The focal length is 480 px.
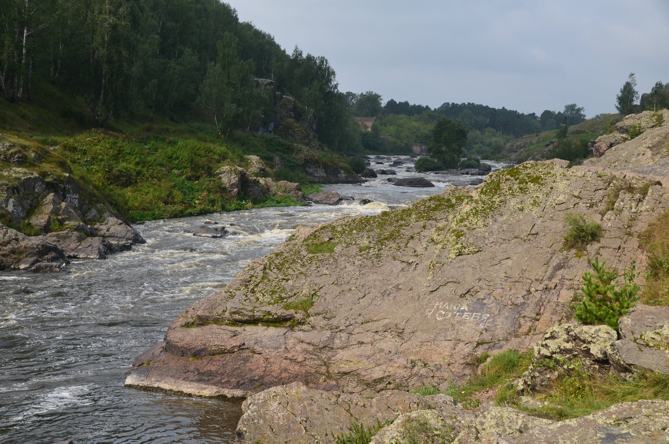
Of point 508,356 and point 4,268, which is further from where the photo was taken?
point 4,268

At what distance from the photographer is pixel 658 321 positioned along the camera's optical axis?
6508 mm

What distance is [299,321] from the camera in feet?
36.1

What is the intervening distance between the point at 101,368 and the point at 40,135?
34.2 m

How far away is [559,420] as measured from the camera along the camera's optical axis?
561 cm

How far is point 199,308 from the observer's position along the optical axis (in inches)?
472

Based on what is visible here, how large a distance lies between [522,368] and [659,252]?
3.49 meters

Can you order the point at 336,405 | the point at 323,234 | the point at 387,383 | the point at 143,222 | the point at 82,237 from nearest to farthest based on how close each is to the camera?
1. the point at 336,405
2. the point at 387,383
3. the point at 323,234
4. the point at 82,237
5. the point at 143,222

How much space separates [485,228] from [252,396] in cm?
661

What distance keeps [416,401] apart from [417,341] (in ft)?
8.72

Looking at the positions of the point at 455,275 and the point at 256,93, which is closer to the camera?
the point at 455,275

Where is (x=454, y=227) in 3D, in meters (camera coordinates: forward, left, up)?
(11.84, -2.92, -0.14)

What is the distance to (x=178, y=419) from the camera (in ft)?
31.3

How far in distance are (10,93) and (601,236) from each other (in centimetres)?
4996

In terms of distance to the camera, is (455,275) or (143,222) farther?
(143,222)

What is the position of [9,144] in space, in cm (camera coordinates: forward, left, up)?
(2869, 1928, 459)

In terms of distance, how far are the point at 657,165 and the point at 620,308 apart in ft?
21.4

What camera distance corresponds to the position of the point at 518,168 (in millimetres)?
12523

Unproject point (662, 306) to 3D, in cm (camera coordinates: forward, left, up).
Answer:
(690, -467, -121)

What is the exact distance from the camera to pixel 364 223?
13.2 m

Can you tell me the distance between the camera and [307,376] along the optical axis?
1007 centimetres

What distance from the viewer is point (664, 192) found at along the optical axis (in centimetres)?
1015

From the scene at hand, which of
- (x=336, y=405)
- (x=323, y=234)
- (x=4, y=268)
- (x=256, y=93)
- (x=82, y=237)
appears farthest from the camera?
(x=256, y=93)
